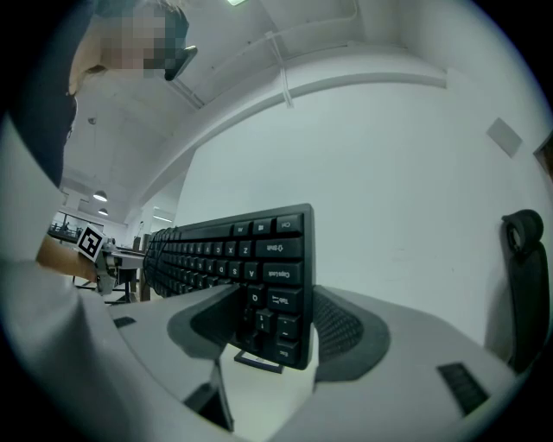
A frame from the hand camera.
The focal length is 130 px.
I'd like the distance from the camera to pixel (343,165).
45.2 centimetres.
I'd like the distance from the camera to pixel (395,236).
31.9 centimetres.
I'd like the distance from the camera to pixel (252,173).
64.9 centimetres.
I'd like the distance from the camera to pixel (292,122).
64.2 centimetres.
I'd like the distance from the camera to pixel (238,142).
81.5 centimetres.
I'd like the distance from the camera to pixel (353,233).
38.0 centimetres.
